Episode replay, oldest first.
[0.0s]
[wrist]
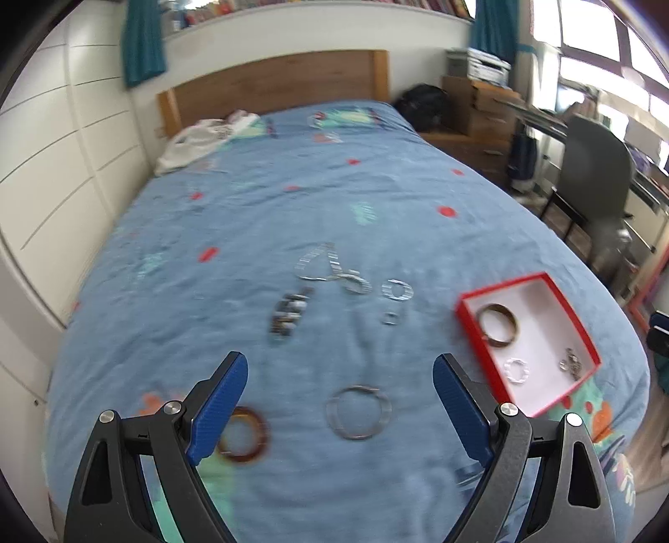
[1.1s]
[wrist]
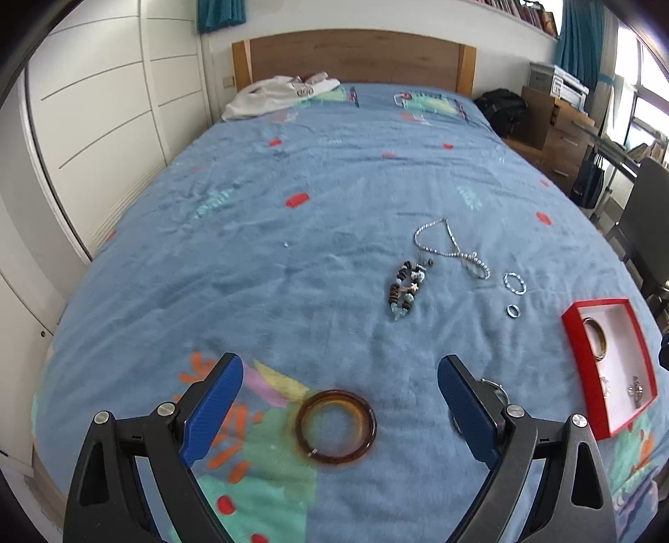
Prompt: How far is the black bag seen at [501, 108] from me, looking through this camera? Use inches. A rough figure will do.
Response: 43 inches

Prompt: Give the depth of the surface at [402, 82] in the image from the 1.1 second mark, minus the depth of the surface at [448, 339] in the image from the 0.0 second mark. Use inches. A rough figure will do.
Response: 35 inches

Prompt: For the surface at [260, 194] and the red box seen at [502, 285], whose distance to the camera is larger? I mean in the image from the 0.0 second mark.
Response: The surface at [260, 194]

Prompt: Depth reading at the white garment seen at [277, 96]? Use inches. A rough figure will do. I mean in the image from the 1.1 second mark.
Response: 40 inches

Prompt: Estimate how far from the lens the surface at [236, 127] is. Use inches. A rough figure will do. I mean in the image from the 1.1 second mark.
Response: 35 inches

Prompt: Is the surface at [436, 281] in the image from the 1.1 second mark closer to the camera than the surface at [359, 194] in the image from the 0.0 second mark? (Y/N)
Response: Y

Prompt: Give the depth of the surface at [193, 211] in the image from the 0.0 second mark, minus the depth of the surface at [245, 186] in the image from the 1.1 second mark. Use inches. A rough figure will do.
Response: 6 inches

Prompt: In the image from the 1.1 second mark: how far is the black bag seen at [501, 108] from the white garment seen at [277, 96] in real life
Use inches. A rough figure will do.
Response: 53 inches

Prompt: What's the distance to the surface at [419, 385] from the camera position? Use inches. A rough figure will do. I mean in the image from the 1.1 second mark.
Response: 10 inches

